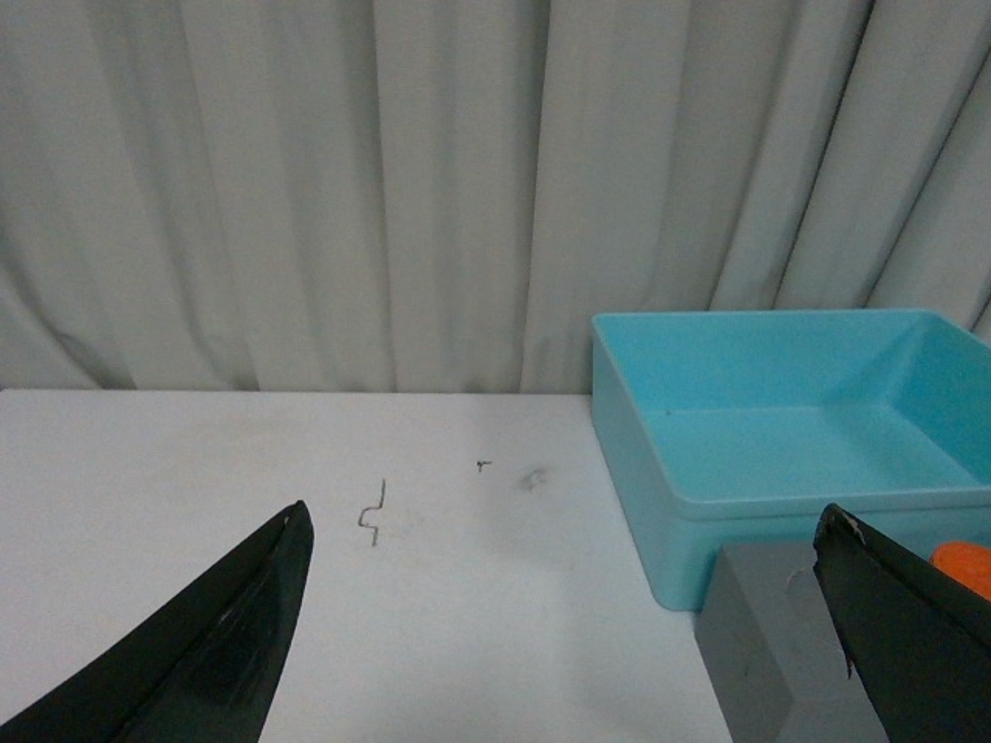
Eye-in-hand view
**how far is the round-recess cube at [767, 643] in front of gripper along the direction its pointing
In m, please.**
approx. 0.107 m

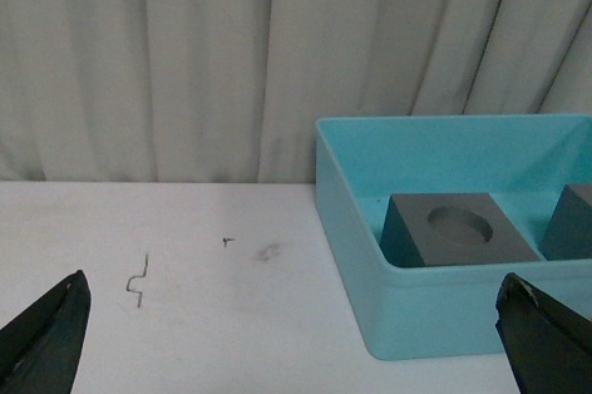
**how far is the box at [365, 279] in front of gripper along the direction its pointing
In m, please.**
approx. 0.214 m

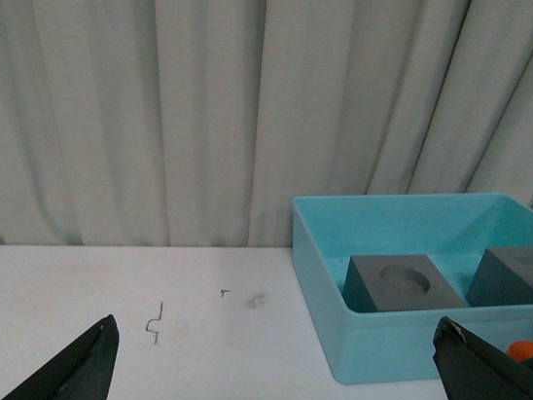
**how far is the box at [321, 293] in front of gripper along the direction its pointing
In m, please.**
approx. 0.254 m

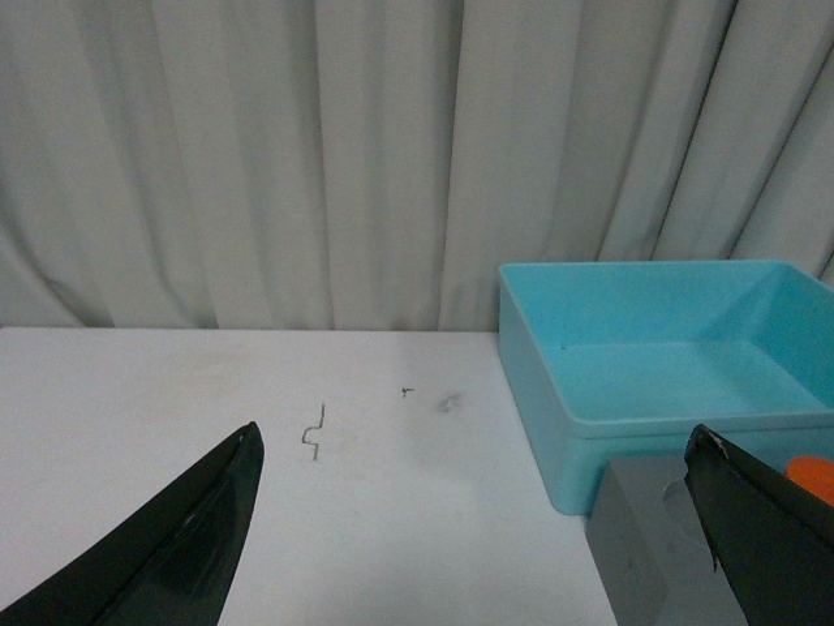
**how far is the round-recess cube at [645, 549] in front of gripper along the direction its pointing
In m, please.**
approx. 0.105 m

